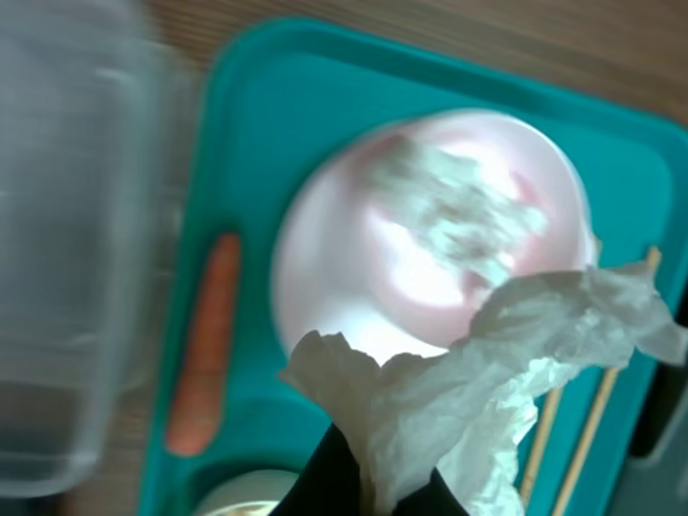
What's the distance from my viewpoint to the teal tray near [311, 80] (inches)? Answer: Maybe 9.9 in.
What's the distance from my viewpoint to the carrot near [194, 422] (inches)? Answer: Maybe 9.9 in.
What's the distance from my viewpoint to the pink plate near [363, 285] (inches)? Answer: Maybe 10.5 in.
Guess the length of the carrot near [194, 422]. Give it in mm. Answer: I make the carrot near [194, 422] about 123 mm.
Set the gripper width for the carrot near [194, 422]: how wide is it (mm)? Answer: Best guess: 22 mm.
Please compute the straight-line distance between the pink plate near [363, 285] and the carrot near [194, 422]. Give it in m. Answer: It's about 0.118 m.
